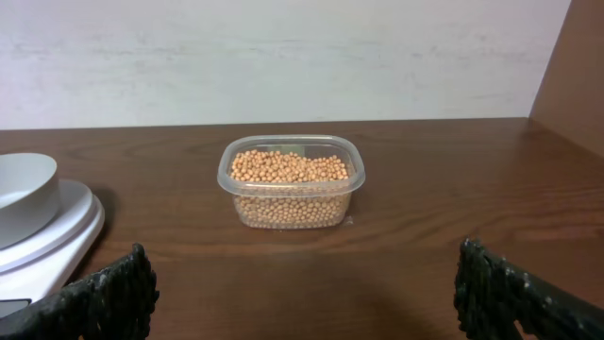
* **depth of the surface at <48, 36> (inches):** 20.0
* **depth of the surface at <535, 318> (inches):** 2.4
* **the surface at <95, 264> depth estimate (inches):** 12.2
